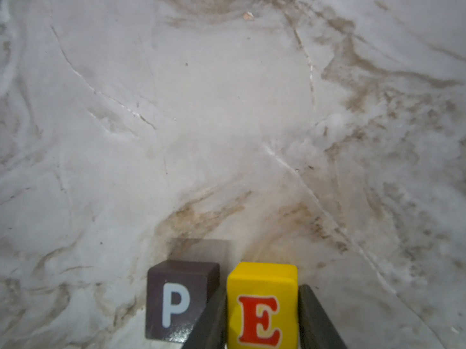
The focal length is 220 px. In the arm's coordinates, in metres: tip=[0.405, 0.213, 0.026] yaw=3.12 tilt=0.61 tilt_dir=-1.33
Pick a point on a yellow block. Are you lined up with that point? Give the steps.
Yellow block: at (261, 311)
Going straight down, the gripper lands at: (264, 298)
Error right in the picture ≈ 0.001 m
Error up in the picture ≈ 0.000 m
Picture right, in the arm's axes = (cos(yaw), sin(yaw)) = (cos(3.12), sin(3.12)) = (-1.000, 0.022)
Picture up, in the arm's axes = (-sin(yaw), cos(yaw)) = (-0.022, -1.000)
Move = error right × picture right + error up × picture up = 0.001 × (-1.000, 0.022) + 0.000 × (-0.022, -1.000) = (-0.001, 0.000) m
Target = tip + move = (0.405, 0.213) + (-0.001, 0.000) = (0.404, 0.213) m
Distance to move = √((-0.001)² + 0.000²) = 0.001 m
Lined up (within 0.02 m)? 0.001 < 0.02, so yes
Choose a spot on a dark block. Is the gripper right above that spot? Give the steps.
Dark block: at (177, 300)
Going straight down, the gripper lands at: (264, 298)
Error right in the picture ≈ -0.038 m
Error up in the picture ≈ -0.001 m
Picture right, in the arm's axes = (cos(yaw), sin(yaw)) = (cos(3.12), sin(3.12)) = (-1.000, 0.022)
Picture up, in the arm's axes = (-sin(yaw), cos(yaw)) = (-0.022, -1.000)
Move = error right × picture right + error up × picture up = -0.038 × (-1.000, 0.022) + (-0.001) × (-0.022, -1.000) = (0.038, 0.000) m
Target = tip + move = (0.405, 0.213) + (0.038, 0.000) = (0.443, 0.213) m
Distance to move = √(0.038² + 0.000²) = 0.038 m
Lined up (within 0.02 m)? 0.038 ≥ 0.02, so no
